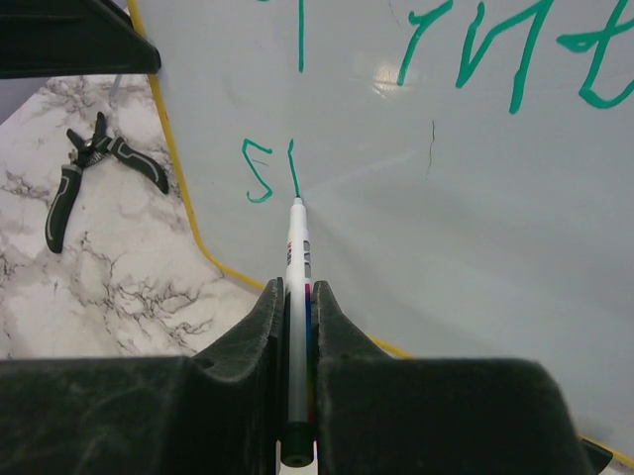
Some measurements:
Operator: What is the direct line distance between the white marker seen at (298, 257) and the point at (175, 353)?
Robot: around 182 mm
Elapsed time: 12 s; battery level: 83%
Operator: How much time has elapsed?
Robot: The elapsed time is 12 s.
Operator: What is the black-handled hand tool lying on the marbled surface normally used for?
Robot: Gripping or cutting things
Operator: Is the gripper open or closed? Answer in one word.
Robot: Closed
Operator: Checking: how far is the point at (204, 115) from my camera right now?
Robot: around 202 mm
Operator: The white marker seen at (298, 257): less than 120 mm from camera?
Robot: no
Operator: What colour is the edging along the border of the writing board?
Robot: The edging is yellow.
